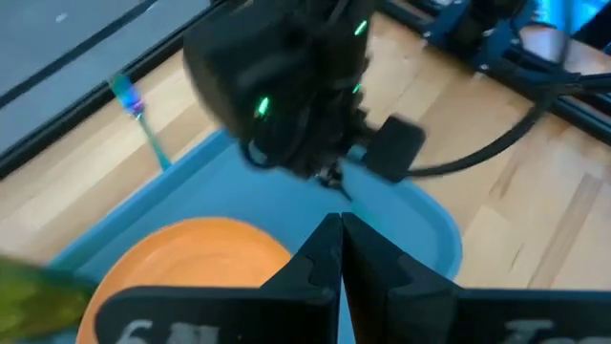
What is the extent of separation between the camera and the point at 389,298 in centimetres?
5.7

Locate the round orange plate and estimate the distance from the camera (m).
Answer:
[192, 258], 0.370 m

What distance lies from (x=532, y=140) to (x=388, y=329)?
539 mm

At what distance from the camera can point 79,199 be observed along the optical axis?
1.358ft

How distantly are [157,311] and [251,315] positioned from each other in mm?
11

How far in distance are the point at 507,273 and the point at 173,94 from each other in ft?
1.78

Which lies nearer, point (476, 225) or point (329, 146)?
point (329, 146)

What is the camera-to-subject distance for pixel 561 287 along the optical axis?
38.9 cm

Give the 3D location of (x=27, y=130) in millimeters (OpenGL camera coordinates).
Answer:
(-401, 64, -437)

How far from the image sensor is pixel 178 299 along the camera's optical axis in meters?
0.04

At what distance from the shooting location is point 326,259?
7.0cm

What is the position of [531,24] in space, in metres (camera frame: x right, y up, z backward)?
(0.417, 0.282, -0.571)

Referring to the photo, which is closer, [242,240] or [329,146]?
[329,146]

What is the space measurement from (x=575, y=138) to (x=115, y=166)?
2.279 ft

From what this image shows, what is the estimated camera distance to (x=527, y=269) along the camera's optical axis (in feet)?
1.30

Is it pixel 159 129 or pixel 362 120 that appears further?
pixel 159 129

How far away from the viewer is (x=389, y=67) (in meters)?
0.52

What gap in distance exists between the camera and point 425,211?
42.2 centimetres
